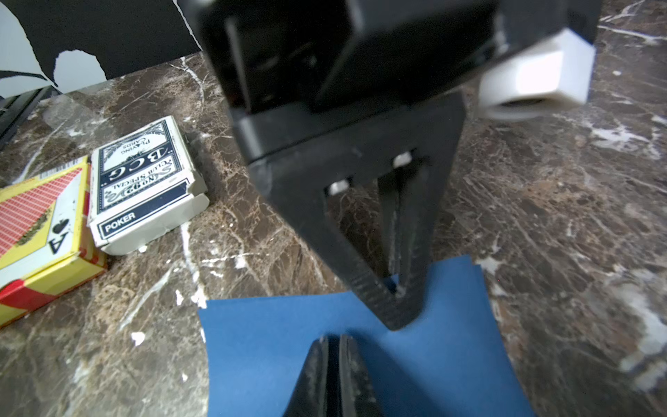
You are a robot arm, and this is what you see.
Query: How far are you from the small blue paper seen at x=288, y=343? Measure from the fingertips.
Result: 0.8 inches
